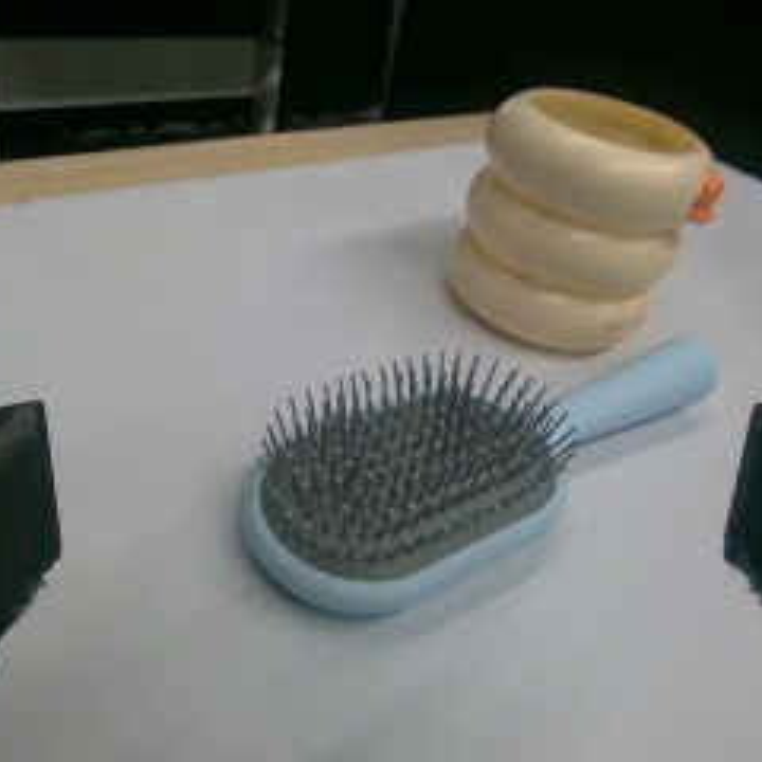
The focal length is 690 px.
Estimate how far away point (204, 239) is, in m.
0.363
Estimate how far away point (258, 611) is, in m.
0.200
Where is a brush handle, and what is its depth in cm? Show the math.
Position in the image: (665, 379)
Opposite edges: (630, 364), (653, 416)
Span in the image = √((653 - 630)² + (416 - 364)²) = 57 px
Real span ≈ 2.4 cm
Depth = focal length · real span / span in the image = 690 · 2.4 / 57 = 29.1 cm
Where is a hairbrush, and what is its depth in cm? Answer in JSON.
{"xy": [407, 474], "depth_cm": 21.2}
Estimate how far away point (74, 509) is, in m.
0.216
